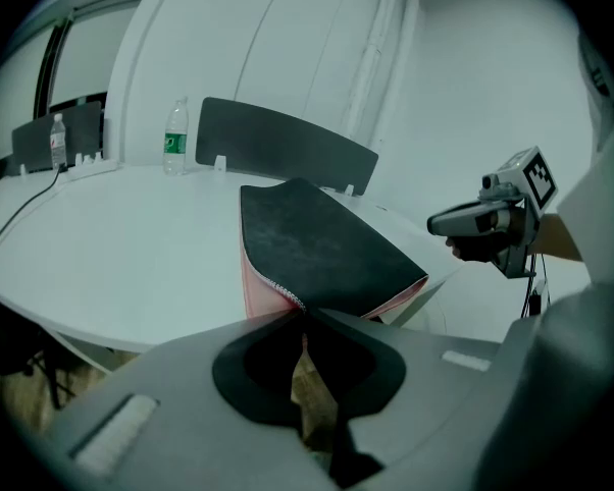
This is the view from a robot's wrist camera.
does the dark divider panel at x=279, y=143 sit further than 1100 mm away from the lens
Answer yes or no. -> No.
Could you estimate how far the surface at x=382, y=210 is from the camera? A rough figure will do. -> Around 728 mm.
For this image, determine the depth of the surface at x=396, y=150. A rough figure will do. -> Around 788 mm.
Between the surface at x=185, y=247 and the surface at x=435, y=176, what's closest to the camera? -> The surface at x=185, y=247.
